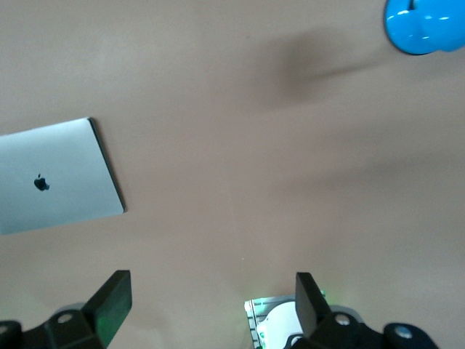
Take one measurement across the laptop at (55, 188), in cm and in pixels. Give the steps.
Actual size ≈ 21.5 cm
Edge pixels: (45, 126), (62, 223)
Size in pixels = √((62 - 45)² + (223 - 126)²) = 98 px
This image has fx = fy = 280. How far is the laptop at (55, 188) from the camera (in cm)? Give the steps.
Distance = focal length · actual size / size in pixels = 280 · 21.5 / 98 = 61.4 cm
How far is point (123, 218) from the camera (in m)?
0.62
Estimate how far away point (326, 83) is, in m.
0.53
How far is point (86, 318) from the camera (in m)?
0.11
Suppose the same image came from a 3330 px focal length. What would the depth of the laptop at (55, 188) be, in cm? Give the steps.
Distance = focal length · actual size / size in pixels = 3330 · 21.5 / 98 = 730.6 cm
